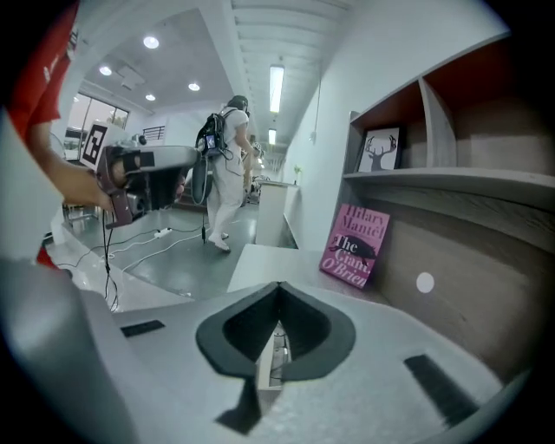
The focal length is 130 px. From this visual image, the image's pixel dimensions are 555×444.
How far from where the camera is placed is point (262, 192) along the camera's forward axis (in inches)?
53.73

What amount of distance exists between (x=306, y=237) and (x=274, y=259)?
829 millimetres

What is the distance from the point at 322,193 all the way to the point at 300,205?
0.620 m

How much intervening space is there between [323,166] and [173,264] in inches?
63.05

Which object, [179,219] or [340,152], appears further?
[179,219]

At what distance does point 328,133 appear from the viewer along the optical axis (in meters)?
0.970

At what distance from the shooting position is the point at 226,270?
3.542 feet

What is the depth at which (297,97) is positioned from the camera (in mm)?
2002

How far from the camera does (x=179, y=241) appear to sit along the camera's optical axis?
4.386 ft

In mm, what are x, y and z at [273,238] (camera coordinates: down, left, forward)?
(233, 68, 1490)

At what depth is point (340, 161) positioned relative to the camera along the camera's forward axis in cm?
75.9

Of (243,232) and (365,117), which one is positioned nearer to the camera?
(365,117)

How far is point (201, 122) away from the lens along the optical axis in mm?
3010

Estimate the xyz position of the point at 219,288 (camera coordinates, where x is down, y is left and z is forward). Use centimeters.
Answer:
(53.7, 45.4, 87.2)

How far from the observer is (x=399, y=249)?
0.974ft

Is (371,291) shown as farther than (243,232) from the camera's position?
No

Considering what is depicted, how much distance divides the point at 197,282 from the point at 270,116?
3851 millimetres
